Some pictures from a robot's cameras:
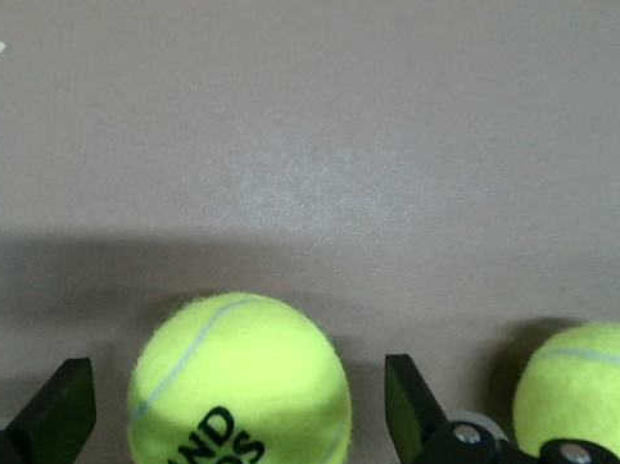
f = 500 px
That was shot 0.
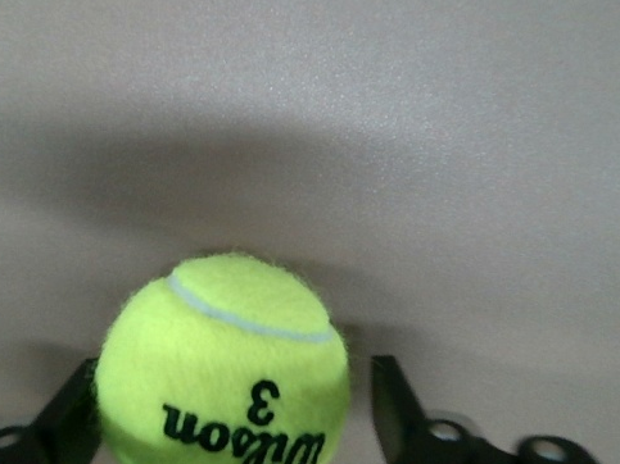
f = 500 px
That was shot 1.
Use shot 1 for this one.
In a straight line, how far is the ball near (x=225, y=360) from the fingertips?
around 2.3 inches
